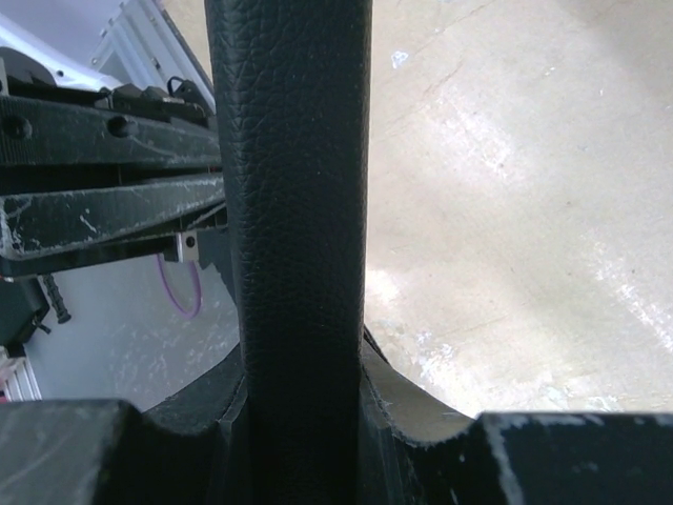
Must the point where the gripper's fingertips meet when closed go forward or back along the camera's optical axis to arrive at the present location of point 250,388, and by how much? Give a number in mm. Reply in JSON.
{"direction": "back", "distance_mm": 59}

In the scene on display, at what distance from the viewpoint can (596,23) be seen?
0.372 meters

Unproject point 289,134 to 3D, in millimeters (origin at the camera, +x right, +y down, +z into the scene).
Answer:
(-8, -19, 73)

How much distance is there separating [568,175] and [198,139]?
1.028 feet

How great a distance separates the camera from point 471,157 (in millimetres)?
409

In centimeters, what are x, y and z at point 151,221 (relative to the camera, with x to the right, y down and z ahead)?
(-6.9, -1.2, 16.8)

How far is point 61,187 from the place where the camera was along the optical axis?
162mm

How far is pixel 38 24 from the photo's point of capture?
60.7cm

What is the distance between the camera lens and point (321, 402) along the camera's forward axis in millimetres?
89

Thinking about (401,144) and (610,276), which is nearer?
(610,276)

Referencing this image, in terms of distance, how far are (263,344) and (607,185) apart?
0.360m

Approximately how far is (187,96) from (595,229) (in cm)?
47.3

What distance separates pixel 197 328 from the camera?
20.90 inches

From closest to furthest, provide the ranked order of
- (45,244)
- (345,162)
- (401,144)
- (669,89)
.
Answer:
(345,162)
(45,244)
(669,89)
(401,144)

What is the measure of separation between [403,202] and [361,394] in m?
0.357

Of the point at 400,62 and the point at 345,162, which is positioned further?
the point at 400,62

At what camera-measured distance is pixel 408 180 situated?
1.427 feet

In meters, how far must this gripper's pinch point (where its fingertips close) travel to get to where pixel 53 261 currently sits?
0.101

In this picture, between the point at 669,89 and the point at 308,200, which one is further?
the point at 669,89

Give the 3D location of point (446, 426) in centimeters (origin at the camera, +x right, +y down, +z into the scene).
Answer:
(1.7, 2.7, 7.1)

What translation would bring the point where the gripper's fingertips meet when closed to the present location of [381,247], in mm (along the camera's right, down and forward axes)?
(52, -33, 294)

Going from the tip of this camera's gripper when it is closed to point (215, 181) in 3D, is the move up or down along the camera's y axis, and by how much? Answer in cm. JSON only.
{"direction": "up", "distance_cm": 5.5}

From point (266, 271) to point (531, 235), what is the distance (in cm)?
34.8

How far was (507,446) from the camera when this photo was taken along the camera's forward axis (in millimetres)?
34

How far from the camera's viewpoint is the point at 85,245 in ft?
0.523

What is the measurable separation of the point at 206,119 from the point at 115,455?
206 mm

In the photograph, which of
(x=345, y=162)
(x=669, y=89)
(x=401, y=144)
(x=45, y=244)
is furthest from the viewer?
(x=401, y=144)
